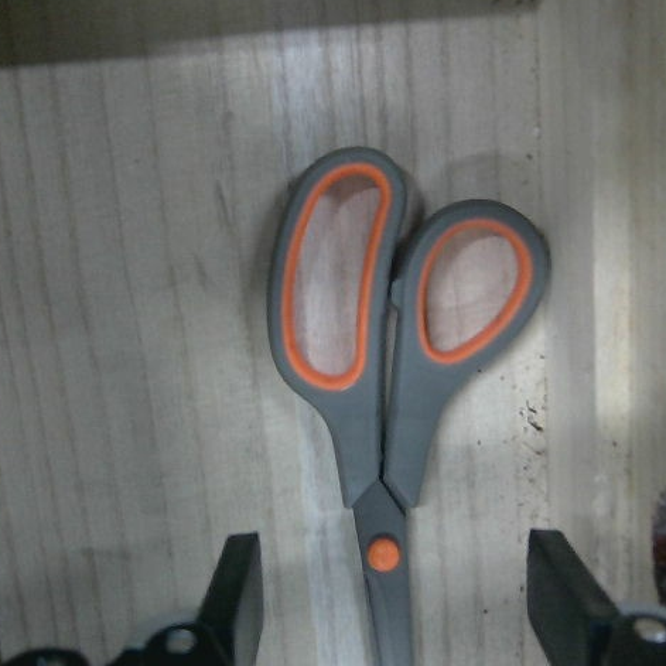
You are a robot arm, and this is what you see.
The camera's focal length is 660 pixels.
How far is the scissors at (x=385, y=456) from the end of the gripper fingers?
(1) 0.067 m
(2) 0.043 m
(2) 0.043 m
